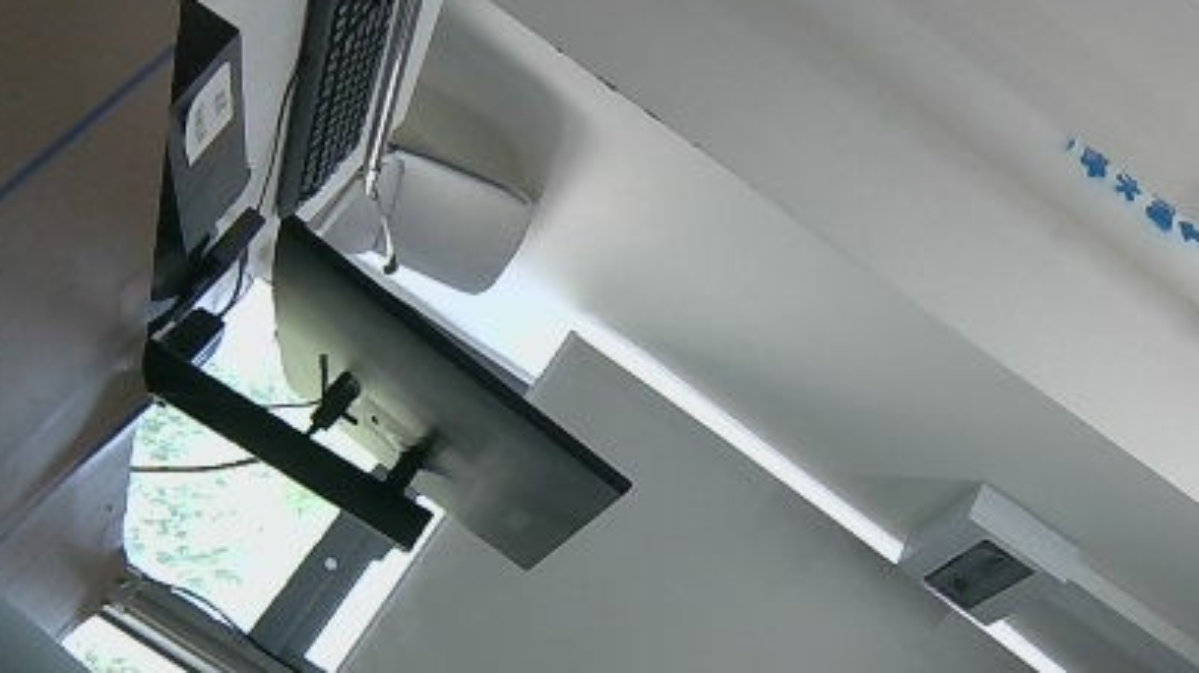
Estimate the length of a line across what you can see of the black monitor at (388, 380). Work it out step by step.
Real size ≈ 31.2 cm
Edges: (272, 290), (577, 528)
Apparent size = √((577 - 272)² + (528 - 290)²) = 387 px
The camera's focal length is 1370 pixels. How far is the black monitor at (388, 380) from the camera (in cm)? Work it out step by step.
Depth = focal length × real size / apparent size = 1370 × 31.2 / 387 = 110.4 cm
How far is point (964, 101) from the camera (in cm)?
243.5
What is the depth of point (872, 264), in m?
2.386
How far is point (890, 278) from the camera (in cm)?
238.9
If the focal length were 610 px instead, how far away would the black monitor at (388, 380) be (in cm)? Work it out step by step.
Depth = focal length × real size / apparent size = 610 × 31.2 / 387 = 49.2 cm
